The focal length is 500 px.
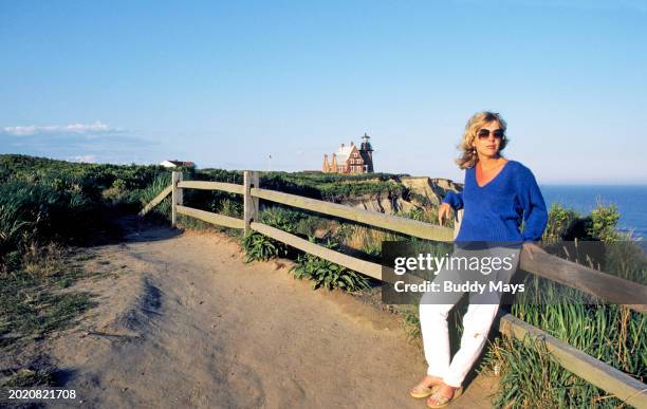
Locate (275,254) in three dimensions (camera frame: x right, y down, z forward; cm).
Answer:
(-69, 71, 715)

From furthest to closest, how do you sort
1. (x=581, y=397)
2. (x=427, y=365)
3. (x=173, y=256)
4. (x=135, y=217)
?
(x=135, y=217), (x=173, y=256), (x=427, y=365), (x=581, y=397)

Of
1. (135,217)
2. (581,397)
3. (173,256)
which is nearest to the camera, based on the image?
(581,397)

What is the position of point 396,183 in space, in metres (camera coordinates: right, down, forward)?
(5.01, -1.44, 34.00)

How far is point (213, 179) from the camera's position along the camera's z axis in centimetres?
1569

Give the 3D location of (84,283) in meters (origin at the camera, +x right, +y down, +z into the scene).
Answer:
(-2.84, 0.94, 5.91)

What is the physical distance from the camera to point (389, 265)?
630 cm

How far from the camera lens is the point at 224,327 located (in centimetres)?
505

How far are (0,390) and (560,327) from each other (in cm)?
392

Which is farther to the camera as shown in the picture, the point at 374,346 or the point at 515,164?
the point at 374,346

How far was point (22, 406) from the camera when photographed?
3256mm

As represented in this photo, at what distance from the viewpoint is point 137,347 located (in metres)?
4.31

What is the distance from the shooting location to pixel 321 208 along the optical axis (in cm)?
610

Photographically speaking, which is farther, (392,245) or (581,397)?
(392,245)

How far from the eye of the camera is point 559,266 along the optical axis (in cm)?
328

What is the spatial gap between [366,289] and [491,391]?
238cm

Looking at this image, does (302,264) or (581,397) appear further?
(302,264)

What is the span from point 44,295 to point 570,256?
5.89 meters

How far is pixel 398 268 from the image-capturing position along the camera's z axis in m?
5.25

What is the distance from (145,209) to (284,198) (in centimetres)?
523

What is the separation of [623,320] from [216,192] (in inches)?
381

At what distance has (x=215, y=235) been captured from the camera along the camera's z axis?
8.99 meters

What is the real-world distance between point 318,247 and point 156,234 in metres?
4.78
